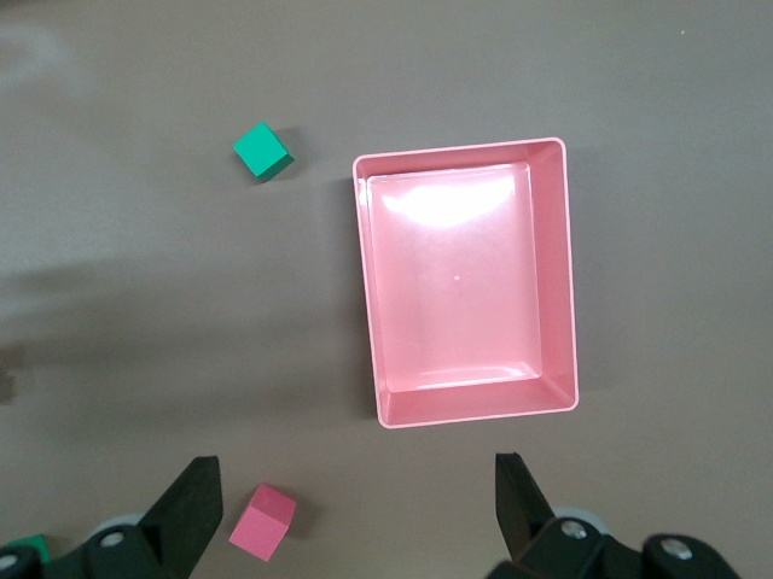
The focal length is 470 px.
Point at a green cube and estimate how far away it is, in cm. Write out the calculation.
Location: (261, 151)
Opposite edges: (248, 134), (278, 171)
Apparent size = sqrt((278 - 248)^2 + (171 - 134)^2) = 48 px
Actual size ≈ 5.6 cm
Depth = focal length * actual size / apparent size = 470 * 5.6 / 48 = 54.8 cm
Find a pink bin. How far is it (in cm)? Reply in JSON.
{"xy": [465, 244], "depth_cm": 63.0}
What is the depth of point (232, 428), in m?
0.664
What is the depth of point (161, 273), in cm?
63.6
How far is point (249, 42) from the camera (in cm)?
59.9
